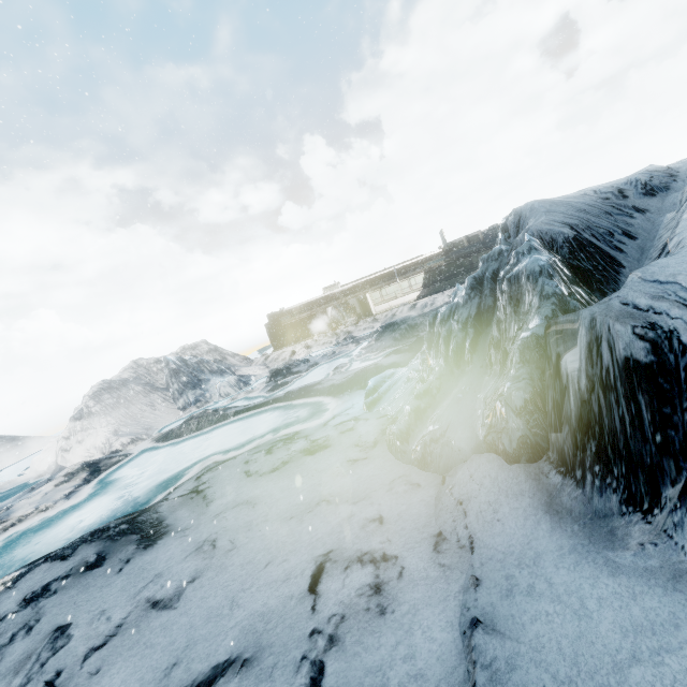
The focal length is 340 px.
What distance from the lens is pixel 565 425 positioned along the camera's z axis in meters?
5.14

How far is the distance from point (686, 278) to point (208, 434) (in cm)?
2164

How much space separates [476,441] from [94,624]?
8.62 metres

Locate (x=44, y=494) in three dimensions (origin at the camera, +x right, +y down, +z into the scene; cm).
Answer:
(-1644, 829, 1889)

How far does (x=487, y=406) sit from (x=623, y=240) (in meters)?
5.15

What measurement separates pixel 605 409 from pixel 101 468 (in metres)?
25.0

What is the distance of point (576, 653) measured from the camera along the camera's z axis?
11.1 ft

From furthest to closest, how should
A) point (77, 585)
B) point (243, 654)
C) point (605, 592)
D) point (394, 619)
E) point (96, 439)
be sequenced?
point (96, 439), point (77, 585), point (243, 654), point (394, 619), point (605, 592)

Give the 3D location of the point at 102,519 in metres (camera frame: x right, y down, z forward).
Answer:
(-9.94, 7.24, 14.16)

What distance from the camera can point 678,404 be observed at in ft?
12.0

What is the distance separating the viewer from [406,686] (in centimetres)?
397

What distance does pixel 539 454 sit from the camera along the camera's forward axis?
5895mm

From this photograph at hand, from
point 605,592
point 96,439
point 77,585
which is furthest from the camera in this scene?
point 96,439

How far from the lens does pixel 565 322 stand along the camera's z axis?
4.92m

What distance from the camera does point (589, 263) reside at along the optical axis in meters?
7.38

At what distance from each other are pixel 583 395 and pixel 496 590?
9.42 feet

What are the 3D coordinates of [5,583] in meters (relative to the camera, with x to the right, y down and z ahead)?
(-8.98, 6.38, 9.13)

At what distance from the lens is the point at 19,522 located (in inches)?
653

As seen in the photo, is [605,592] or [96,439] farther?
[96,439]

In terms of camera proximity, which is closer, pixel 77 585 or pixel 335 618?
pixel 335 618

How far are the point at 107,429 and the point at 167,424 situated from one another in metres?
4.04

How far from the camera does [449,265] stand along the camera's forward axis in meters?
39.4

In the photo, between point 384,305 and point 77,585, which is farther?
point 384,305
